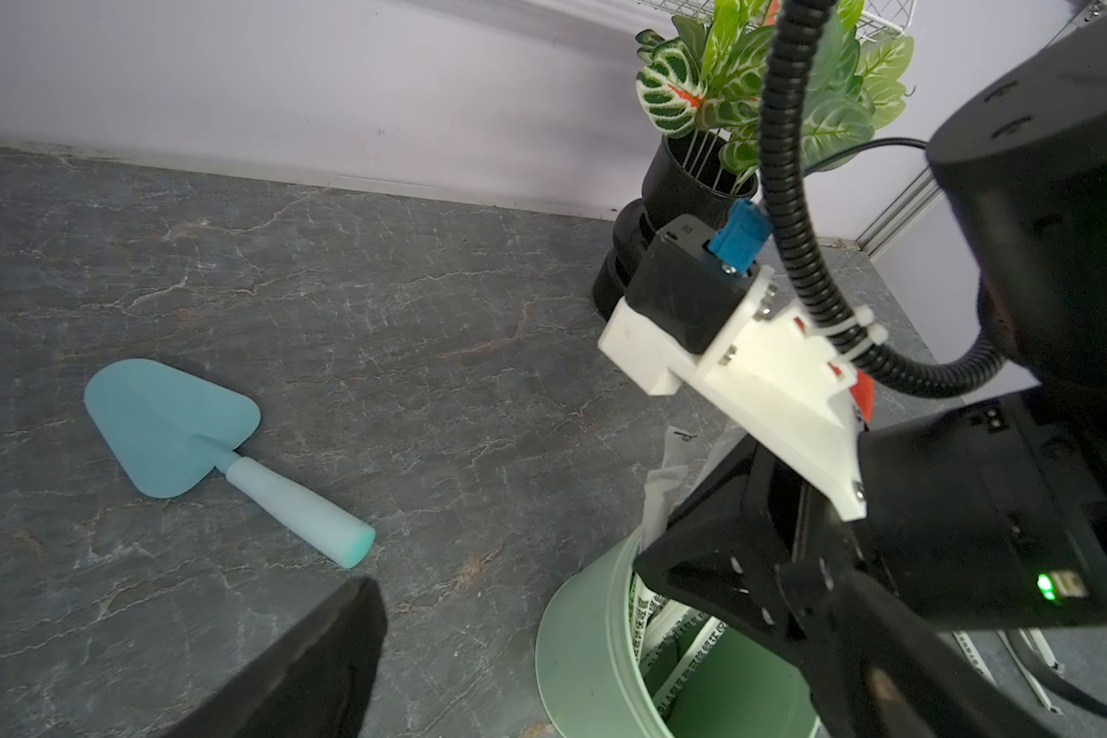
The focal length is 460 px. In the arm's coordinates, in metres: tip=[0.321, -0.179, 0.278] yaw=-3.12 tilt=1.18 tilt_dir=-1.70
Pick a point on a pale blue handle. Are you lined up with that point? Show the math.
Pale blue handle: at (327, 528)
Going straight down, the gripper lands at: (448, 699)
Error right in the picture: about -0.091 m
Error up in the picture: about 0.076 m
Picture right, in the arm's axes = (cos(yaw), sin(yaw)) = (cos(-3.12), sin(-3.12)) = (-1.000, -0.022)
Picture up, in the arm's axes = (-sin(yaw), cos(yaw)) = (0.022, -1.000)
Move = error right * picture right + error up * picture up = -0.091 * (-1.000, -0.022) + 0.076 * (0.022, -1.000) = (0.093, -0.074) m
New position = tip + move = (0.321, -0.179) + (0.093, -0.074) = (0.414, -0.253) m
Length of the move = sqrt(0.093^2 + (-0.074)^2) = 0.119 m
Lined up (within 0.02 m)? 0.119 >= 0.02, so no
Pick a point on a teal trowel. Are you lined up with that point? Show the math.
Teal trowel: at (172, 422)
Going straight down, the gripper lands at: (448, 699)
Error right in the picture: about -0.207 m
Error up in the picture: about 0.136 m
Picture right, in the arm's axes = (cos(yaw), sin(yaw)) = (cos(-3.12), sin(-3.12)) = (-1.000, -0.022)
Picture up, in the arm's axes = (-sin(yaw), cos(yaw)) = (0.022, -1.000)
Move = error right * picture right + error up * picture up = -0.207 * (-1.000, -0.022) + 0.136 * (0.022, -1.000) = (0.210, -0.131) m
New position = tip + move = (0.321, -0.179) + (0.210, -0.131) = (0.531, -0.310) m
Length of the move = sqrt(0.210^2 + (-0.131)^2) = 0.248 m
Lined up (within 0.02 m)? 0.248 >= 0.02, so no
